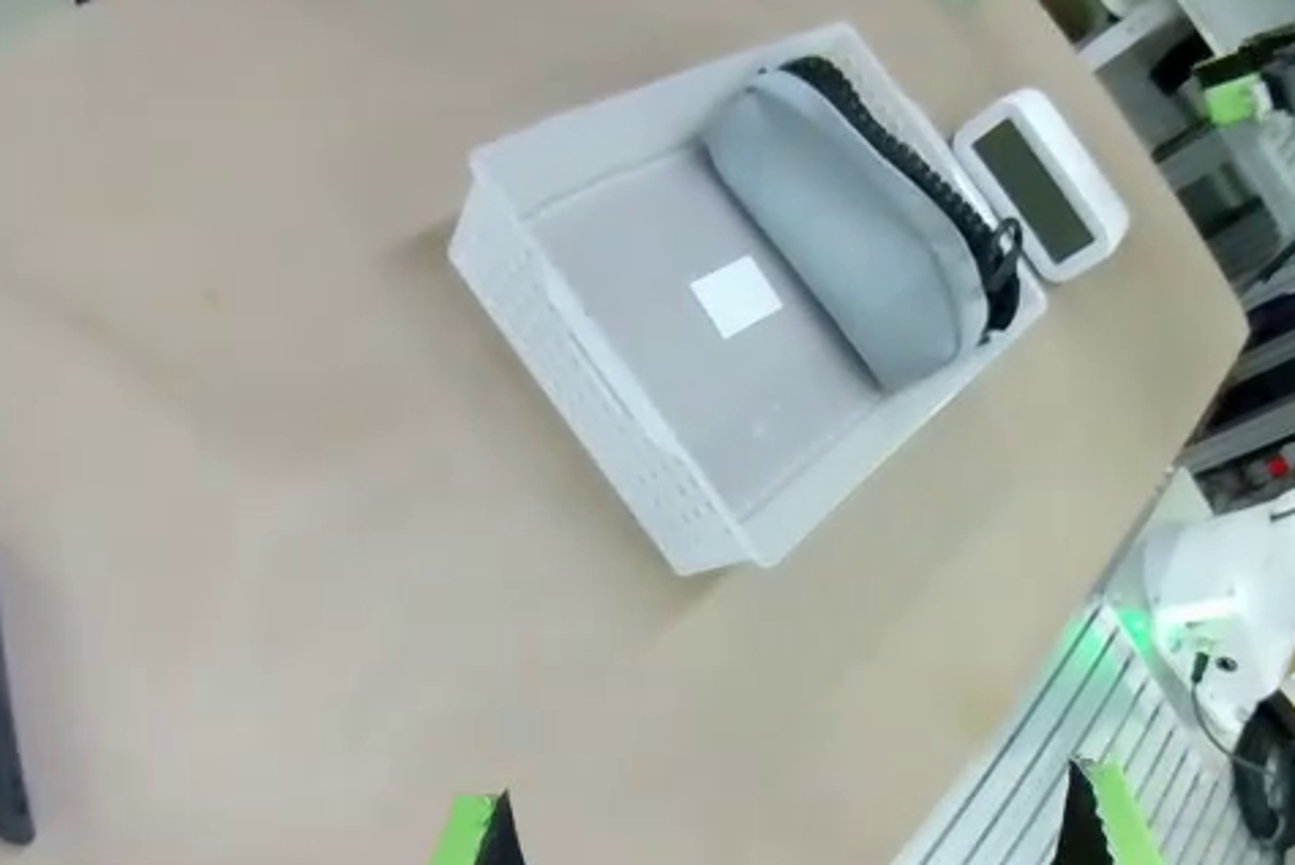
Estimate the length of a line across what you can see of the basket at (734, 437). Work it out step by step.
Physical size ≈ 21.3 cm
Edges: (621, 96), (883, 458)
Apparent size = √((883 - 621)² + (458 - 96)²) = 447 px
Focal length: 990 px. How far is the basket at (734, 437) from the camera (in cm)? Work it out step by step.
Distance from the camera = focal length · physical size / apparent size = 990 · 21.3 / 447 = 47.2 cm
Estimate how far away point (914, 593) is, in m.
0.543
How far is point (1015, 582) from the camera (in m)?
0.588
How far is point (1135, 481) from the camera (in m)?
0.690
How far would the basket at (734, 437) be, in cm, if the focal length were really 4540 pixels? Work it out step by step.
Distance from the camera = focal length · physical size / apparent size = 4540 · 21.3 / 447 = 216.3 cm
